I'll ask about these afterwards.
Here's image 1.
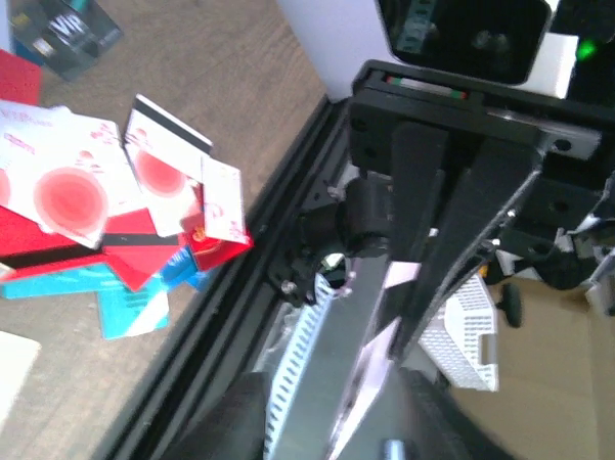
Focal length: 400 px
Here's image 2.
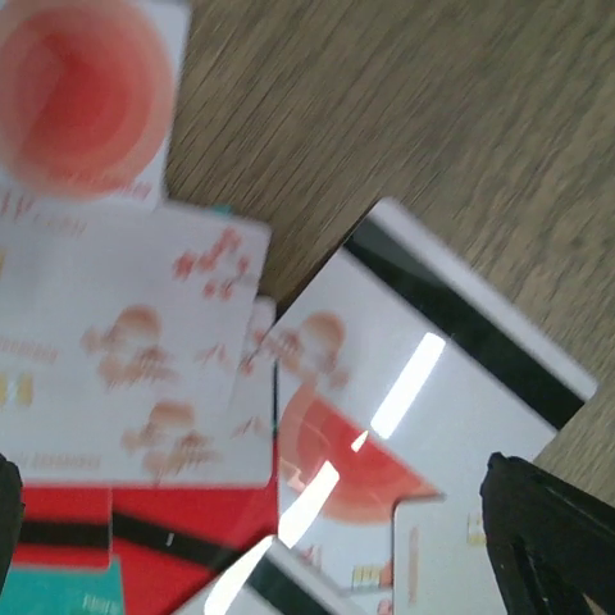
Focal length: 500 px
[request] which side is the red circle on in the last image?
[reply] Left.
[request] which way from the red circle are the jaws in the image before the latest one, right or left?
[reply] Right.
